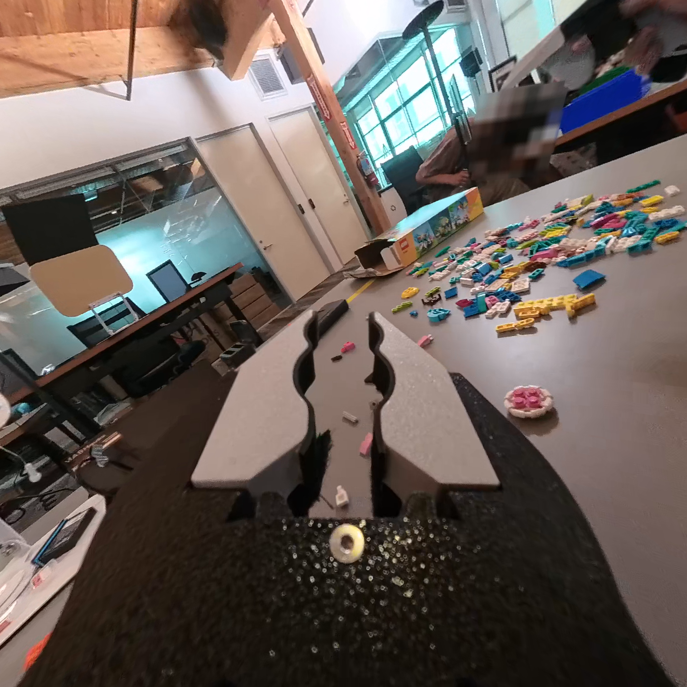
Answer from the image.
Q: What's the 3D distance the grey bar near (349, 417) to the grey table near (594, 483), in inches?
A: 7.0 inches
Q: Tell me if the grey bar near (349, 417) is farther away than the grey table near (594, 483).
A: Yes
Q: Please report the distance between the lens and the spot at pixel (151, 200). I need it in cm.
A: 337.1 centimeters
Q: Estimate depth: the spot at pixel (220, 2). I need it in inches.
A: 128.9 inches
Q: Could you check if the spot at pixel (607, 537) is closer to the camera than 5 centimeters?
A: No
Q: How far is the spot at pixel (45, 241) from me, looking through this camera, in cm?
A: 115.3 centimeters
